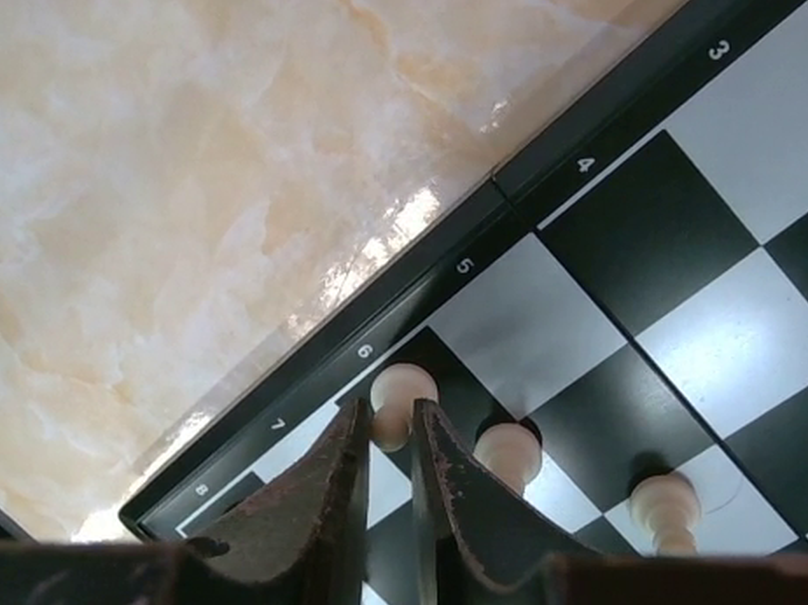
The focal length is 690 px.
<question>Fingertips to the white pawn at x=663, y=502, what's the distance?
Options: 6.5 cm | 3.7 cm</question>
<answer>6.5 cm</answer>
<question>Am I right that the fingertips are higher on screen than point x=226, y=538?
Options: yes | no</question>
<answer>yes</answer>
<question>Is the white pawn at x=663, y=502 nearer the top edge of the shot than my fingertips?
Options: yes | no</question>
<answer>no</answer>
